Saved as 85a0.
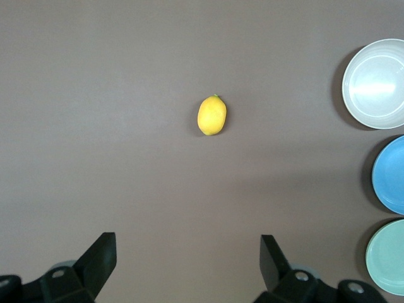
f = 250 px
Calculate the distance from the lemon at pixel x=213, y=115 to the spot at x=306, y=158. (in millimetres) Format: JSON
{"answer_mm": 256}

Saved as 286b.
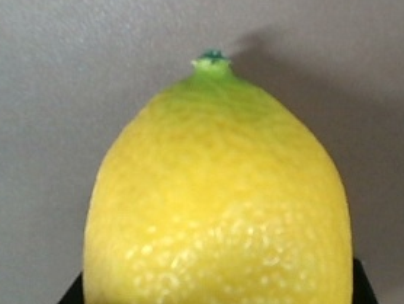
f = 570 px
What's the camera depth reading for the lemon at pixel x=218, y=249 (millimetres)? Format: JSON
{"answer_mm": 107}

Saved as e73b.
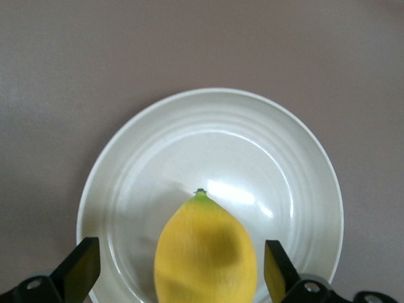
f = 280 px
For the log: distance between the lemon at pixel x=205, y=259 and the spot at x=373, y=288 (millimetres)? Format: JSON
{"answer_mm": 197}

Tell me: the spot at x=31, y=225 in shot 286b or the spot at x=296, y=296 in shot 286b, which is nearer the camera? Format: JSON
{"answer": "spot at x=296, y=296 in shot 286b"}

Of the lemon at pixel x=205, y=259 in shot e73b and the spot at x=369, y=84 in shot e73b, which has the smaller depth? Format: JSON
{"answer": "lemon at pixel x=205, y=259 in shot e73b"}

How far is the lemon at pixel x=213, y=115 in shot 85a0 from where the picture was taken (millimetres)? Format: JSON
{"answer_mm": 527}

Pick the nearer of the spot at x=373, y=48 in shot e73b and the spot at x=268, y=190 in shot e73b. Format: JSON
{"answer": "spot at x=268, y=190 in shot e73b"}

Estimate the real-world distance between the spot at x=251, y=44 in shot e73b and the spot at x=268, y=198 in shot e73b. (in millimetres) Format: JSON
{"answer_mm": 132}

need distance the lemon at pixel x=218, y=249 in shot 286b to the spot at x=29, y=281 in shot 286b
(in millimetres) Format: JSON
{"answer_mm": 102}

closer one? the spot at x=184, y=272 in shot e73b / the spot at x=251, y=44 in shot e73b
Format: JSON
{"answer": "spot at x=184, y=272 in shot e73b"}

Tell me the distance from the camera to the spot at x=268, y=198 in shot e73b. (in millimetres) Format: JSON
{"answer_mm": 230}

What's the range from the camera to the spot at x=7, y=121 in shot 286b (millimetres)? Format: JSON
{"answer_mm": 171}

